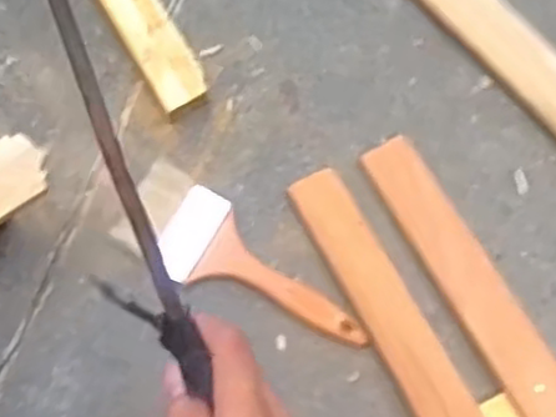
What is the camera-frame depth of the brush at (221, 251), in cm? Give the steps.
Opposite edges: (159, 160), (359, 346)
Physical size across the view ≈ 19.2 cm
Size in pixels = √((359 - 159)² + (346 - 160)²) = 273 px
Focal length ≈ 860 px
Distance from the camera = focal length × physical size / size in pixels = 860 × 19.2 / 273 = 60.5 cm
